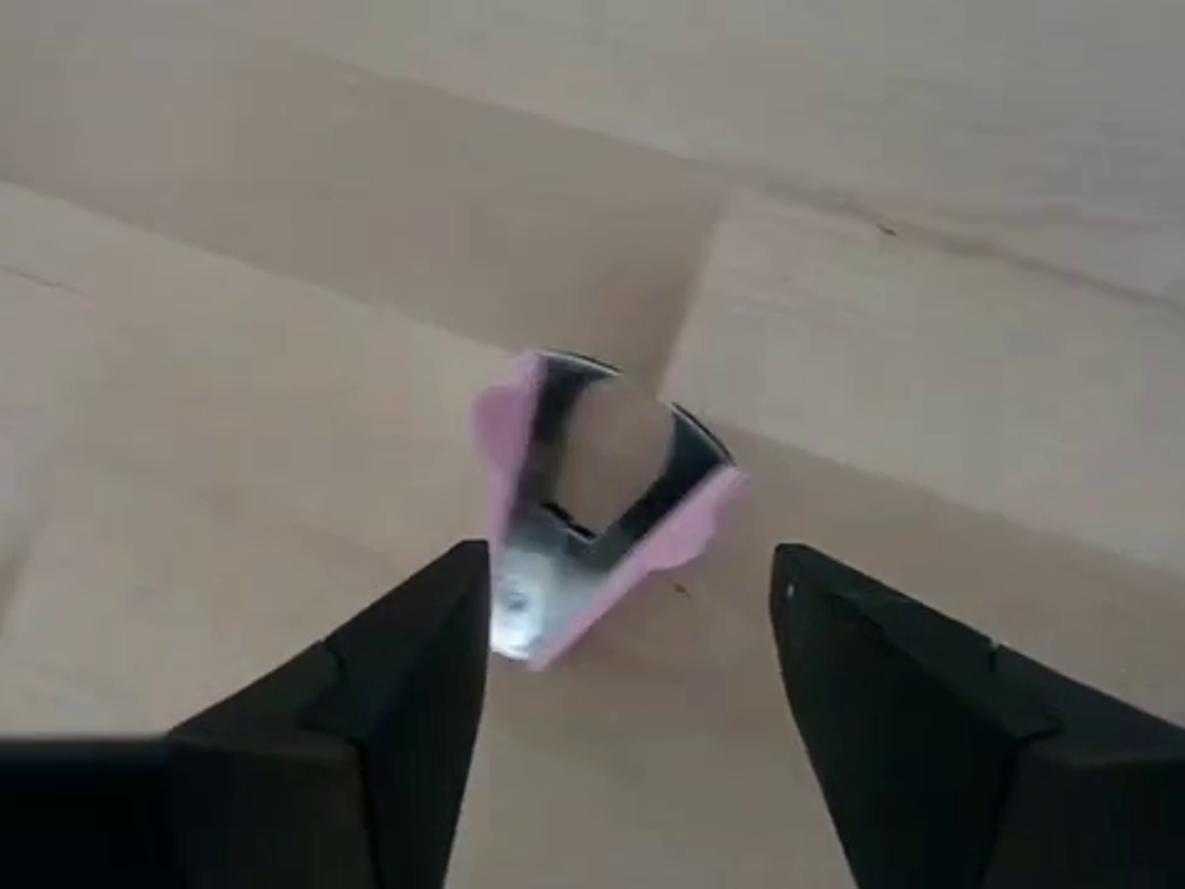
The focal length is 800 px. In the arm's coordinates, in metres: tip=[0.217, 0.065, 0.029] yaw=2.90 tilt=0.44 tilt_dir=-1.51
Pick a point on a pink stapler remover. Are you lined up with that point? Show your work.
Pink stapler remover: pixel (593, 505)
Going straight down, the gripper lands at: (650, 560)
Error right in the picture ≈ -0.010 m
Error up in the picture ≈ 0.009 m
Picture right, in the arm's axes = (cos(yaw), sin(yaw)) = (cos(2.90), sin(2.90)) = (-0.971, 0.239)
Picture up, in the arm's axes = (-sin(yaw), cos(yaw)) = (-0.239, -0.971)
Move = error right × picture right + error up × picture up = -0.010 × (-0.971, 0.239) + 0.009 × (-0.239, -0.971) = (0.008, -0.011) m
New position = tip + move = (0.217, 0.065) + (0.008, -0.011) = (0.225, 0.054) m
Length of the move = √(0.008² + (-0.011)²) = 0.014 m
Lined up (within 0.02 m)? 0.014 < 0.02, so yes
